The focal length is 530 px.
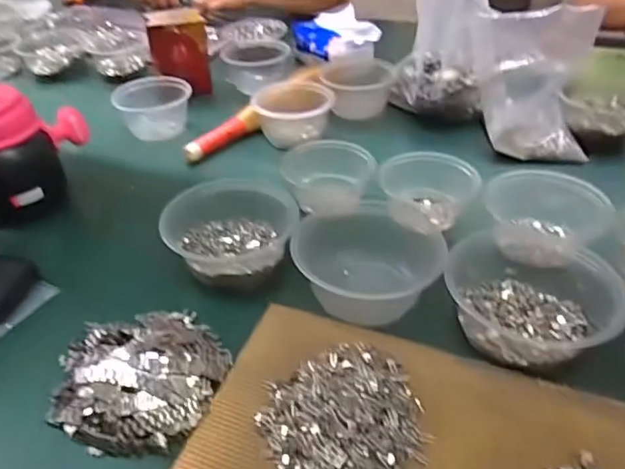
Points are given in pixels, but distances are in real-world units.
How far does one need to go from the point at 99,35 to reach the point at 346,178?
745mm

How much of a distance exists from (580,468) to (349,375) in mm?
166

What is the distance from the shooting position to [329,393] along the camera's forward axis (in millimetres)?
398

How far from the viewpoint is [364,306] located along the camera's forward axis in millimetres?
488

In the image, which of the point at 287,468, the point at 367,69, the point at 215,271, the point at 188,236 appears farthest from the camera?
the point at 367,69

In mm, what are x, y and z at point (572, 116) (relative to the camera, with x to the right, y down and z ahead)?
(347, -158, 730)

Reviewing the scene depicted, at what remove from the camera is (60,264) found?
64.6 centimetres

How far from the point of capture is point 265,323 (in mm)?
475

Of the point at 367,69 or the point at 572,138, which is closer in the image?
the point at 572,138

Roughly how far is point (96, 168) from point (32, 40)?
1.710 ft

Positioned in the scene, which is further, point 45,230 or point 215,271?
point 45,230

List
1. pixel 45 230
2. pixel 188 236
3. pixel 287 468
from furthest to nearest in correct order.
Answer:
pixel 45 230
pixel 188 236
pixel 287 468

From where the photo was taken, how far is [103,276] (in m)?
0.677

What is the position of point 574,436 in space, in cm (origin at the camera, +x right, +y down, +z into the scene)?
(18.8, 14.6, 39.3)

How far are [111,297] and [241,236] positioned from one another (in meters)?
0.233

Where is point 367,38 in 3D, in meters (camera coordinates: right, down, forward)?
(0.091, -0.330, 0.895)

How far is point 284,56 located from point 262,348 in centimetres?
57.1

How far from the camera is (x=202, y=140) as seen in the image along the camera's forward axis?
0.720 m

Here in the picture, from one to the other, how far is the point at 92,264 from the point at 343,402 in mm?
426

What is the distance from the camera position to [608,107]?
72.1 centimetres

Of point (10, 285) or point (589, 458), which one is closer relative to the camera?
point (589, 458)

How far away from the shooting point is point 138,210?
0.683 m

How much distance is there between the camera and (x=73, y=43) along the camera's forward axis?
38.44 inches
